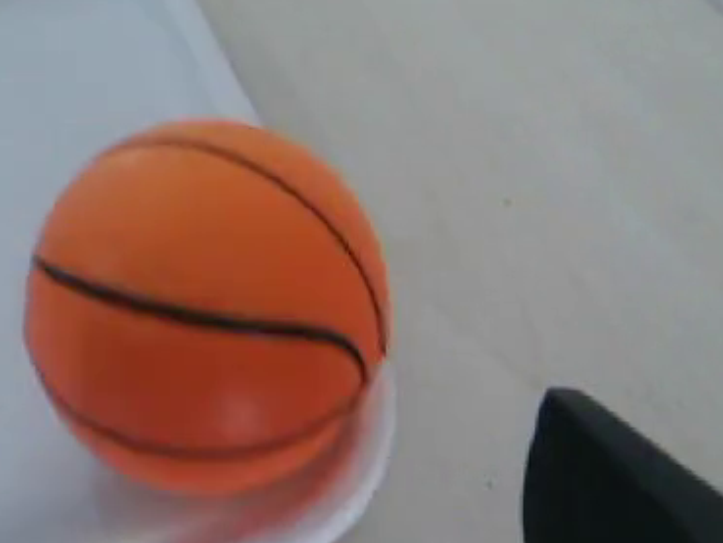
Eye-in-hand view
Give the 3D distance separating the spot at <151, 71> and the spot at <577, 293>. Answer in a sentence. The real-world distance between the spot at <151, 71> and the spot at <577, 293> is approximately 12.1 cm.
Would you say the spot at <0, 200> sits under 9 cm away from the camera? no
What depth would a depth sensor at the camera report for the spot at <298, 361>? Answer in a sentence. The distance between the camera and the spot at <298, 361> comes out to 13.5 cm.
